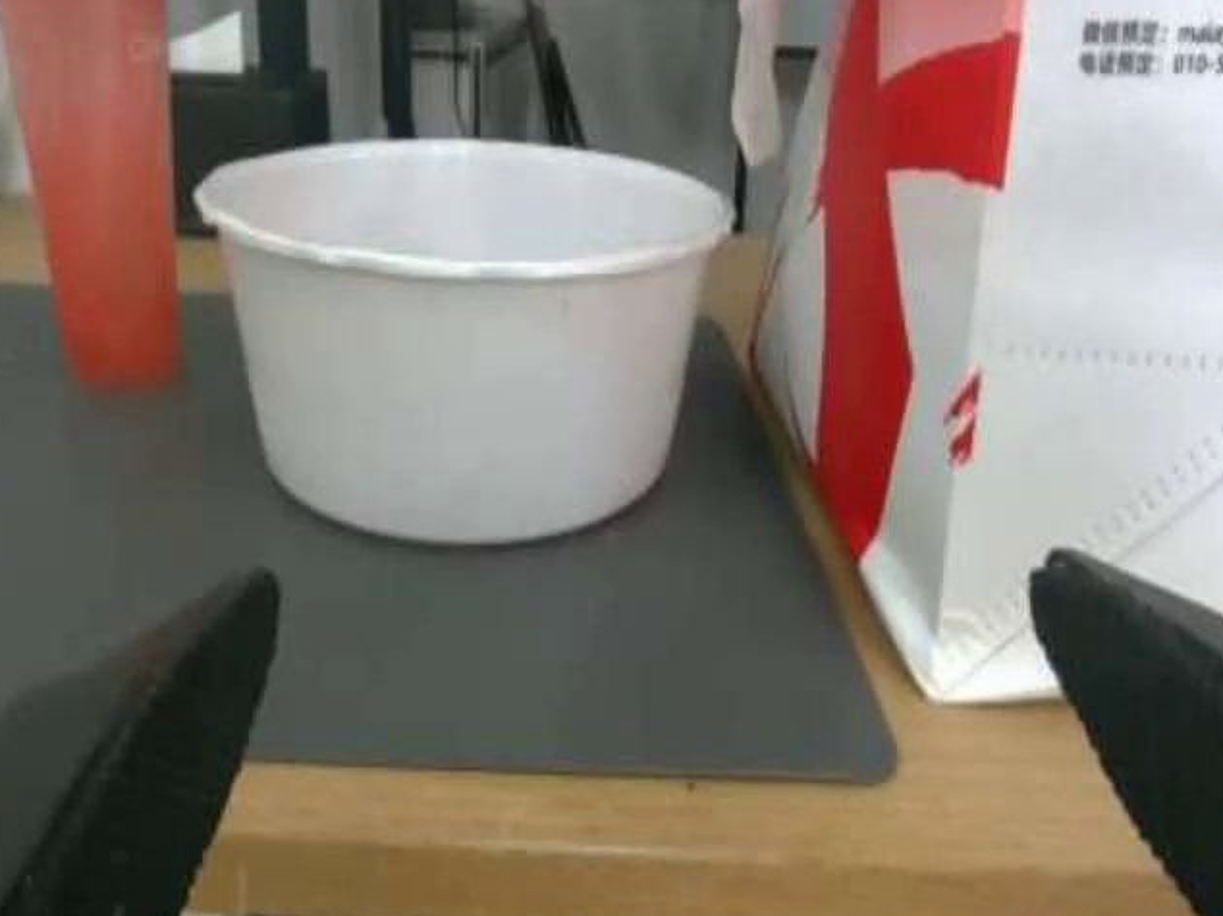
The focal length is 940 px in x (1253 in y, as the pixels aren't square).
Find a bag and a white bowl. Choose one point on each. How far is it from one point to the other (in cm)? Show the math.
Bag: at (1189, 238), depth ~ 26.2 cm
White bowl: at (467, 338), depth ~ 32.7 cm
Difference across the image ~ 21.2 cm
Depth difference = 32.7 - 26.2 = 6.5 cm
Total distance = sqrt(difference across the image**2 + depth difference**2) = sqrt(21.2**2 + 6.5**2) = 22.2 cm
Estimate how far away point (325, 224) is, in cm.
48.7
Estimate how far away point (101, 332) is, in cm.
47.6
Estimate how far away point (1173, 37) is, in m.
0.249
